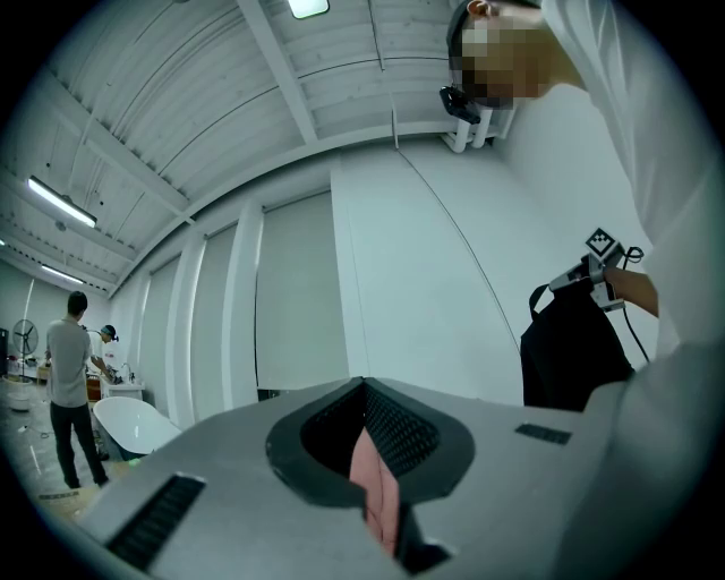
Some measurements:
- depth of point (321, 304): 46.6 inches
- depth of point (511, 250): 33.3 inches
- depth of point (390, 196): 43.6 inches
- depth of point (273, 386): 42.2 inches
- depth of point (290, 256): 53.4 inches
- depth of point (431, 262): 36.1 inches
